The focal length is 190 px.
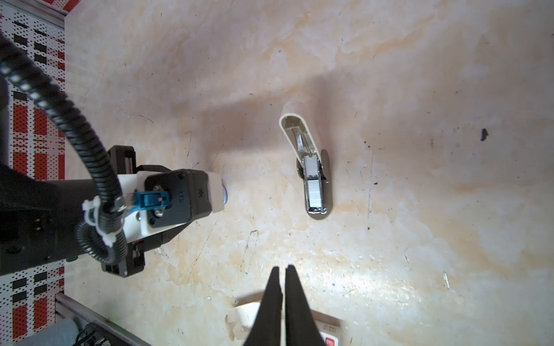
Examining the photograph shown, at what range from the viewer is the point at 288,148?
0.735 ft

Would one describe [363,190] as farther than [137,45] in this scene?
No

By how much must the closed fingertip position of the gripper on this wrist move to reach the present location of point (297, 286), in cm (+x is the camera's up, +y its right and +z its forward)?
(0.7, 0.8, -1.7)

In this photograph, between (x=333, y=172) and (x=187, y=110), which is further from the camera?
(x=187, y=110)

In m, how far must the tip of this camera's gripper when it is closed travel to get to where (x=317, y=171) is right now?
0.112

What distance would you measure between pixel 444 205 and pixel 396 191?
0.035 m

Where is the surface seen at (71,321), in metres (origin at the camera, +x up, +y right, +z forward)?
(-0.347, -0.511, 0.473)

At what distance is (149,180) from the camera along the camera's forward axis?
13.9 cm

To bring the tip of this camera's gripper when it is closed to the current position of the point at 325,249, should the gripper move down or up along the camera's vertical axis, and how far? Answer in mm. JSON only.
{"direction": "down", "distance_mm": 28}

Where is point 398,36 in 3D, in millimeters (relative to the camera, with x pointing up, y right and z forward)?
(113, 106, 176)

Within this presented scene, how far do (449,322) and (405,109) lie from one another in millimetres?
168

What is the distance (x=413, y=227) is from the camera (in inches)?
6.64

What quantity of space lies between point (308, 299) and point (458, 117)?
21.3 cm

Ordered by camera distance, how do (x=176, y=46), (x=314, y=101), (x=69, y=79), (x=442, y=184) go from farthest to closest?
(x=69, y=79) → (x=176, y=46) → (x=314, y=101) → (x=442, y=184)

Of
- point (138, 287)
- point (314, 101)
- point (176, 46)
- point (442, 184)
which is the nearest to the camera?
point (442, 184)

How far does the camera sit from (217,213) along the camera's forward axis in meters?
0.272

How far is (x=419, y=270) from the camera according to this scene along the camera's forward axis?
6.54 inches

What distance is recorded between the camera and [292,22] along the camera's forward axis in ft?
0.734

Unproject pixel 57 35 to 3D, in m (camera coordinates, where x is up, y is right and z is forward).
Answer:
(0.373, -0.662, 0.576)

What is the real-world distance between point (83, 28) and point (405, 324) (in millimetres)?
820

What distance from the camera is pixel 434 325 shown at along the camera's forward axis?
16.1cm

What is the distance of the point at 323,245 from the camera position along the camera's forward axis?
204mm

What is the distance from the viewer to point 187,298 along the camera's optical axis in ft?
0.976

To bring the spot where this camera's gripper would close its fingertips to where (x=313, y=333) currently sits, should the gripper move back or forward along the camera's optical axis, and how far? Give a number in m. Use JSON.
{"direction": "back", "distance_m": 0.036}

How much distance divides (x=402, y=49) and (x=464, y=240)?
0.159 metres

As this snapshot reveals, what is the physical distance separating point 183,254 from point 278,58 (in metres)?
0.298
